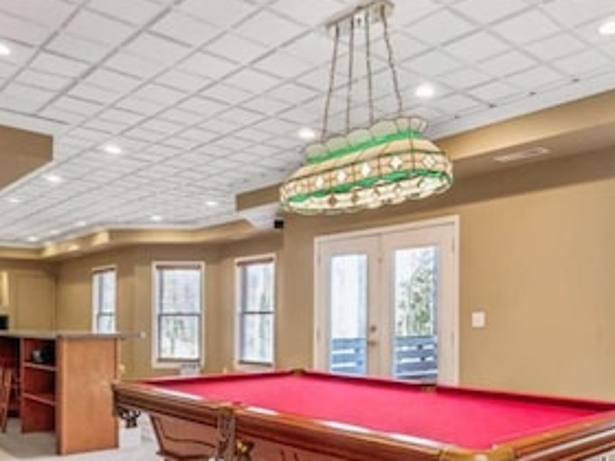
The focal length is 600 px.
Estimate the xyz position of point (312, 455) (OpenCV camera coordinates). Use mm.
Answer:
(26, 848, 2170)

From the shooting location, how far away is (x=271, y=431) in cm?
230

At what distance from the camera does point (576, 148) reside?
424 cm

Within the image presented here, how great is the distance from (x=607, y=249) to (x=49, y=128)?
4259mm

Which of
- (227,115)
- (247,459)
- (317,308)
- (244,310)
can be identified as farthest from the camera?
(244,310)

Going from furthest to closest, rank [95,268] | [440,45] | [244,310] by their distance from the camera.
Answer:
[95,268] → [244,310] → [440,45]

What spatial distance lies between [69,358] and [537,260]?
4.10 m

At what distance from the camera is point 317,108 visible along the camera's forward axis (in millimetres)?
4486

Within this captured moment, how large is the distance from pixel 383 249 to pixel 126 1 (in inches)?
135

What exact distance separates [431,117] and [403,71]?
881 millimetres

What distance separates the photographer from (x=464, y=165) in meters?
4.78

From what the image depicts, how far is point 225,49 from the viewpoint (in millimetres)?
3611

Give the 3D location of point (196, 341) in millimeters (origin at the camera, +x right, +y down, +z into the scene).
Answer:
(-1741, 1846, 9871)

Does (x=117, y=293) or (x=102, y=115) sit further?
(x=117, y=293)

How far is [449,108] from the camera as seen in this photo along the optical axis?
4.38m

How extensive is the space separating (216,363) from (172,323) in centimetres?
98

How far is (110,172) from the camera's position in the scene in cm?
636

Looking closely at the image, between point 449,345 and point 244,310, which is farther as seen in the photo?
point 244,310

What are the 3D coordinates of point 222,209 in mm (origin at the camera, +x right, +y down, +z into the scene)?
(-1059, -220, 8258)

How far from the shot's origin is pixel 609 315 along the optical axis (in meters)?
3.99

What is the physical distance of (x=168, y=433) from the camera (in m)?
3.27

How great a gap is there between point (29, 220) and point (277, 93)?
6.21m

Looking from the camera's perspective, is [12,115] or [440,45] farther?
[12,115]
